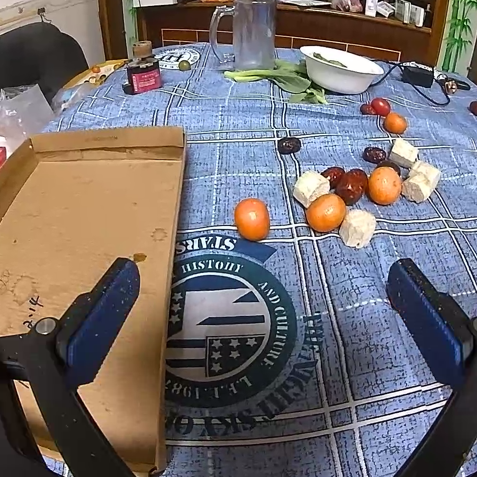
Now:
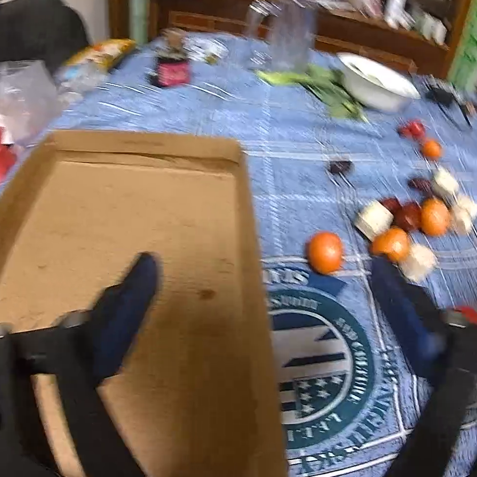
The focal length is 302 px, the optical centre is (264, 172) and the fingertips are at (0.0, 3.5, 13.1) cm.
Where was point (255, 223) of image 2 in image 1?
[193, 199]
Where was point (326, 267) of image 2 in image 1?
[250, 232]
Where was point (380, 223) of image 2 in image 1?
[312, 189]
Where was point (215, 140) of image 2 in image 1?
[160, 129]
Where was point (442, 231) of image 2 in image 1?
[392, 197]
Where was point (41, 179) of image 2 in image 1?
[19, 178]
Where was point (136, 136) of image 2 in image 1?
[96, 132]
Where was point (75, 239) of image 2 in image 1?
[40, 222]
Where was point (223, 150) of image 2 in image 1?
[168, 137]
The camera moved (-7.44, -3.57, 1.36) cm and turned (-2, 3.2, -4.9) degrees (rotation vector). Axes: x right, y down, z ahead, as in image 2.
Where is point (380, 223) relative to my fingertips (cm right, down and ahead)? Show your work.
Same point in image 1: (312, 189)
Lens distortion: too large to triangulate
Depth ≈ 24.8 cm
Right of the camera ≈ 10.2 cm
Down from the camera ≈ 4.5 cm
From the fingertips = (right, down, depth) - fingertips = (10.2, 4.5, 24.8) - (0.0, 3.5, 13.1) = (10.2, 1.0, 11.7) cm
Between the fingers? no
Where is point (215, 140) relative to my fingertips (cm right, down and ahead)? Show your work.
Same point in image 1: (160, 129)
Lens distortion: too large to triangulate
Depth ≈ 28.7 cm
Right of the camera = (x - centre x) * depth / focal length = (215 - 264) * 28.7 / 302 = -4.7 cm
Down from the camera = (y - centre y) * depth / focal length = (140 - 172) * 28.7 / 302 = -3.0 cm
From the fingertips = (right, down, depth) - fingertips = (-4.7, -3.0, 28.7) - (0.0, 3.5, 13.1) = (-4.7, -6.5, 15.6) cm
Between the fingers? no
